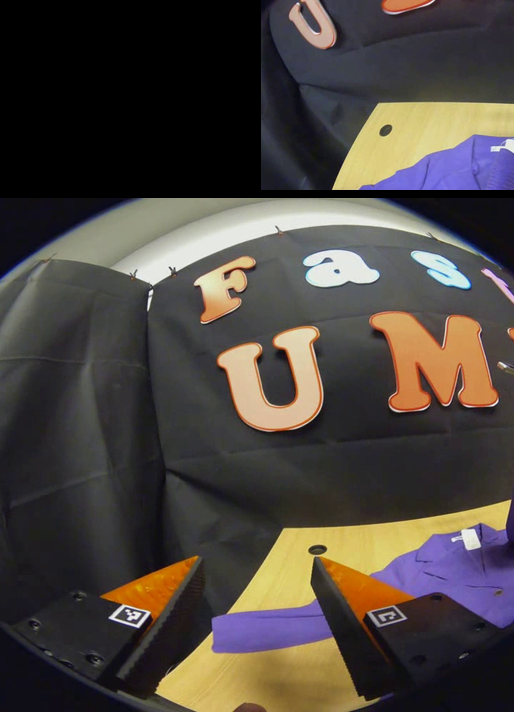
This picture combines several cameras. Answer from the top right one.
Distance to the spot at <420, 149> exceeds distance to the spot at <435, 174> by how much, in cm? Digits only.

10.9

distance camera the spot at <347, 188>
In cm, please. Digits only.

55.8

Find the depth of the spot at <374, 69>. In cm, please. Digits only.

58.0

